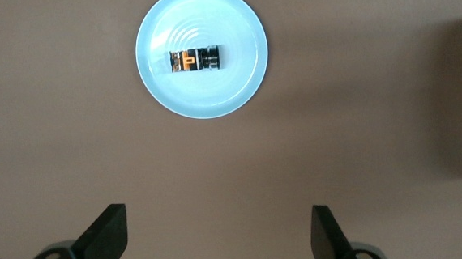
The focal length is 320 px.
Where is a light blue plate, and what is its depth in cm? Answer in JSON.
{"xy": [198, 15], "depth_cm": 44.1}
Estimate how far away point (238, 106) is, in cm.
46.1
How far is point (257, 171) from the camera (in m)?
0.50
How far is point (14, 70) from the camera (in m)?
0.46
